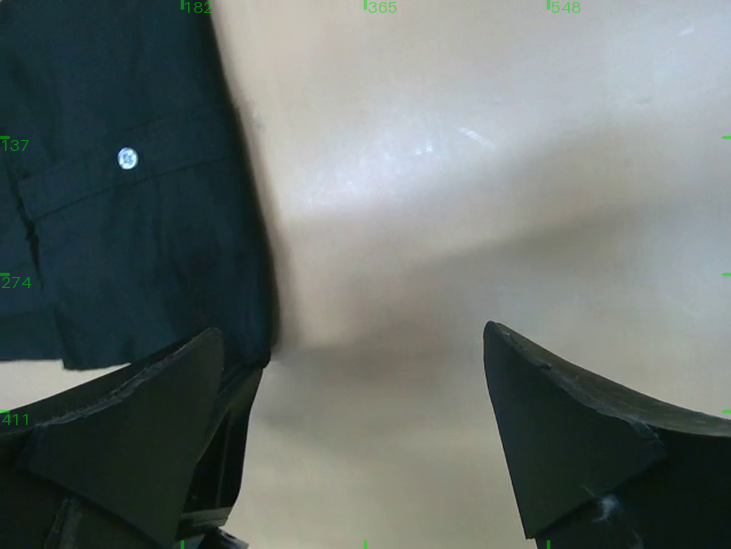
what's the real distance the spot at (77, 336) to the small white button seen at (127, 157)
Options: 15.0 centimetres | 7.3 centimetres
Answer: 15.0 centimetres
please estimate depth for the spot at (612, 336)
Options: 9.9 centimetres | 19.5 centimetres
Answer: 19.5 centimetres
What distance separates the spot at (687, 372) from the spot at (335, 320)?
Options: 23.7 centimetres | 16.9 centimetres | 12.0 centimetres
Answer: 16.9 centimetres
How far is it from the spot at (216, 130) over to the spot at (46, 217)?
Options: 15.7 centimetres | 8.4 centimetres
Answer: 15.7 centimetres
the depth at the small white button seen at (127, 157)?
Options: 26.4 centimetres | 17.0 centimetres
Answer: 26.4 centimetres
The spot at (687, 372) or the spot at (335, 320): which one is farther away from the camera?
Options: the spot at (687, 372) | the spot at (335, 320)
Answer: the spot at (335, 320)
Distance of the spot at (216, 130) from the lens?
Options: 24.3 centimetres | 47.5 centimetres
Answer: 24.3 centimetres
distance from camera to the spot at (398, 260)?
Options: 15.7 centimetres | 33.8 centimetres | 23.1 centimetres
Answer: 23.1 centimetres
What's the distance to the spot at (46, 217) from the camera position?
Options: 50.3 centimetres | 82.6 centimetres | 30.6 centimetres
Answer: 30.6 centimetres
